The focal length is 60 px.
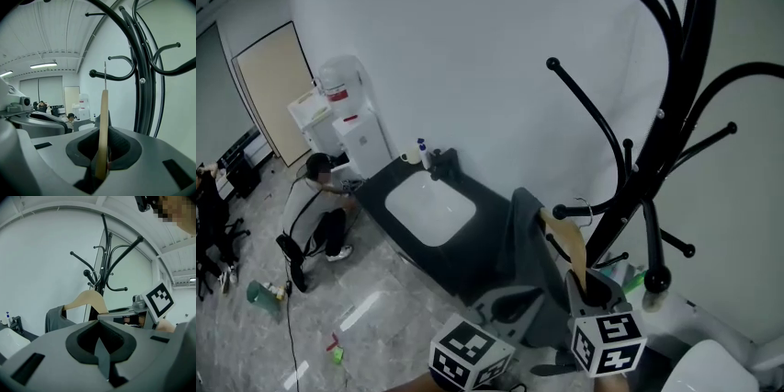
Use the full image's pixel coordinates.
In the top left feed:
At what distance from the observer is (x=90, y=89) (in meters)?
1.545

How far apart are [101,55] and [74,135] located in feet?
3.769

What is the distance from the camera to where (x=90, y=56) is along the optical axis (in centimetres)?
139.3

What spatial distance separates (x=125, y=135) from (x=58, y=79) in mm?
4417

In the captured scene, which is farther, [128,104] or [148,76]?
[128,104]

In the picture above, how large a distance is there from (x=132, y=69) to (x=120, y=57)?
0.116 metres

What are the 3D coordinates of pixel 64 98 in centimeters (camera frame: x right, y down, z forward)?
(-197.7, 1.2, 321.5)

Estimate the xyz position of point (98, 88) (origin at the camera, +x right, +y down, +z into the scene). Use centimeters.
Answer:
(0.9, -18.2, 106.7)

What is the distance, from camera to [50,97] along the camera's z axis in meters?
3.269

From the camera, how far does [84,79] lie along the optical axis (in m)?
2.068

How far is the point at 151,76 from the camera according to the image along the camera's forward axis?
0.092 metres

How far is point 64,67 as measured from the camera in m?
3.035

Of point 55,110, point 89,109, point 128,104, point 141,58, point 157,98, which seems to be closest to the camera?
point 141,58

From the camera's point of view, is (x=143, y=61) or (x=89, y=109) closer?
(x=143, y=61)

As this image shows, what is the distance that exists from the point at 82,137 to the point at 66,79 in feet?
13.546

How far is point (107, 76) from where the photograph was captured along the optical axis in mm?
132

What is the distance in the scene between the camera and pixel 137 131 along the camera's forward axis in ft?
0.389
